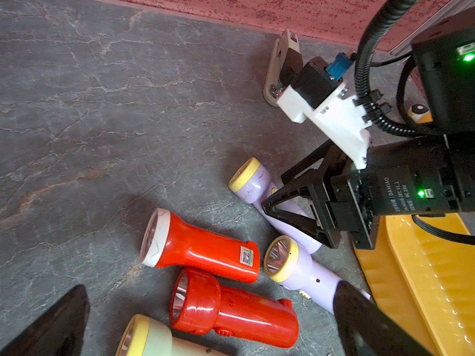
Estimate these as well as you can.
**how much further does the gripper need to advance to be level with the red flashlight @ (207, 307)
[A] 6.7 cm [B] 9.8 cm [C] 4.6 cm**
A

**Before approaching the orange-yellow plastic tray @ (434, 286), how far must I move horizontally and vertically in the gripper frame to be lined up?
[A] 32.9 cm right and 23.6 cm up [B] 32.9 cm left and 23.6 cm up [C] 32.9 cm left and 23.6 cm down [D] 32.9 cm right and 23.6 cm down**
D

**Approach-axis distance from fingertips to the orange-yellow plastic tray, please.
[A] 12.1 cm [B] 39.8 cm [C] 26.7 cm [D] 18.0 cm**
D

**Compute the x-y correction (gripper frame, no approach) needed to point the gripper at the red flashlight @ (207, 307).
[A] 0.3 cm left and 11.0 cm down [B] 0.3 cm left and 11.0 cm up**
A

